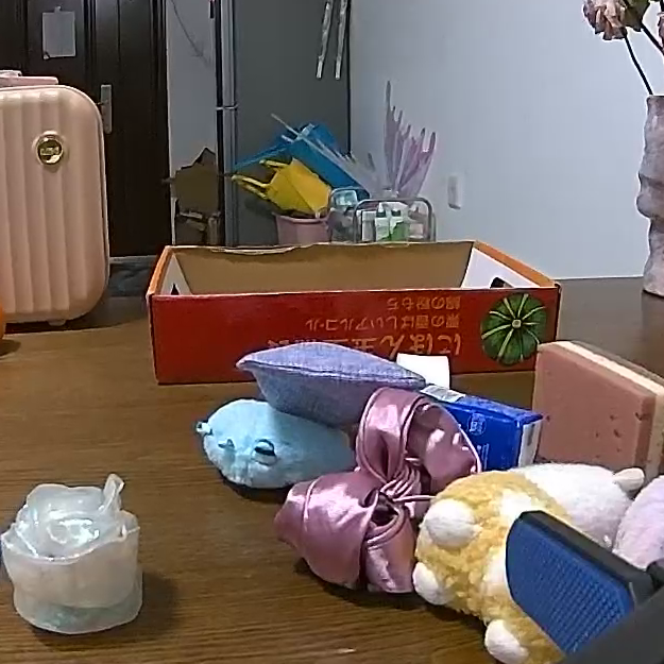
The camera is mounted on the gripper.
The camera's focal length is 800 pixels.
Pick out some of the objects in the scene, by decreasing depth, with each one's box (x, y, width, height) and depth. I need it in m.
- red cardboard box: [148, 242, 412, 142]; 0.608 m
- blue plush toy: [197, 399, 157, 91]; 0.422 m
- blue tissue pack: [423, 387, 121, 84]; 0.396 m
- purple satin bow: [275, 389, 205, 204]; 0.324 m

